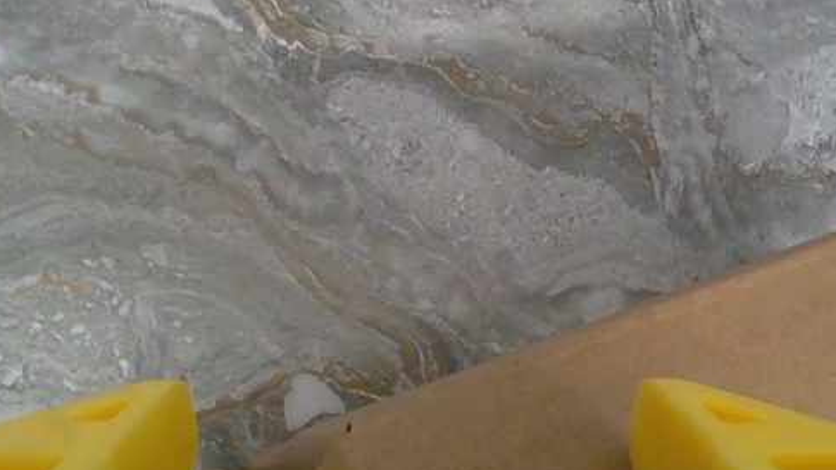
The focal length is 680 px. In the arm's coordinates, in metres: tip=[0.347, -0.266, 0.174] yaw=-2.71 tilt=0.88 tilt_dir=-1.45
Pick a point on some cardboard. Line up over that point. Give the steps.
Cardboard: pixel (492, 469)
Spot straight below the gripper: (400, 419)
Offset right in the picture ≈ 0.012 m
Offset up in the picture ≈ -0.007 m
Picture right, in the arm's axes = (cos(yaw), sin(yaw)) = (cos(-2.71), sin(-2.71)) = (-0.908, -0.418)
Picture up, in the arm's axes = (-sin(yaw), cos(yaw)) = (0.418, -0.908)
Move = offset right × picture right + offset up × picture up = 0.012 × (-0.908, -0.418) + (-0.007) × (0.418, -0.908) = (-0.014, 0.001) m
New position = tip + move = (0.347, -0.266) + (-0.014, 0.001) = (0.333, -0.265) m
Distance to move = √((-0.014)² + 0.001²) = 0.014 m
Lined up already (within 0.02 m)? 0.014 < 0.02, so yes
